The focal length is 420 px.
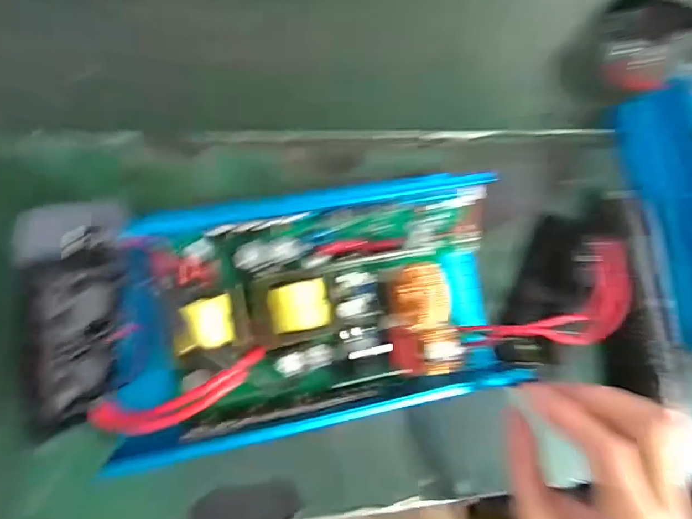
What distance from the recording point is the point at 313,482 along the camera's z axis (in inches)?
16.09

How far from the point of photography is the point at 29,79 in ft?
1.132

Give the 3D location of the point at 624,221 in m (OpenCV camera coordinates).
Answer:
(0.217, -0.030, 0.355)

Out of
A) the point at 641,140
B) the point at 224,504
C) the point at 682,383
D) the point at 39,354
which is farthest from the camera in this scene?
the point at 641,140

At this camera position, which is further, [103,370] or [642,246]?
[642,246]

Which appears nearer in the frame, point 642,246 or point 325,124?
point 642,246

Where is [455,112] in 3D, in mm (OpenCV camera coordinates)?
(138, -190, 557)

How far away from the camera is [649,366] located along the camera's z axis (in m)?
0.345

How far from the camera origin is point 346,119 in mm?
583

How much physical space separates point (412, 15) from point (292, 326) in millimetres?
464

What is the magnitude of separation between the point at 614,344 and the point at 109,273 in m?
0.372

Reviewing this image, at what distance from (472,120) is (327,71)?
0.202m

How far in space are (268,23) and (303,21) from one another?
4.7 cm

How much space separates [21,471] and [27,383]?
92 millimetres

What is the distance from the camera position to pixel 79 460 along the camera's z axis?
0.261m

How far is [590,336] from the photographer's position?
283 millimetres

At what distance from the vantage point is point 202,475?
30.5 centimetres

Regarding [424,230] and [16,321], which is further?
[424,230]

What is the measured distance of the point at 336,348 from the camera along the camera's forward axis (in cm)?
28.5

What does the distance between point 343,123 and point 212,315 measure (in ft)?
1.368

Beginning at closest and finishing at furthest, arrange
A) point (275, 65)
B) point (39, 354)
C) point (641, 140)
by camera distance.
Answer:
point (39, 354), point (641, 140), point (275, 65)

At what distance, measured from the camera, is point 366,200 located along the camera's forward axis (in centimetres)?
29.4

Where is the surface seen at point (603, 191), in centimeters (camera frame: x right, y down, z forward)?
(20.9, -5.6, 36.7)
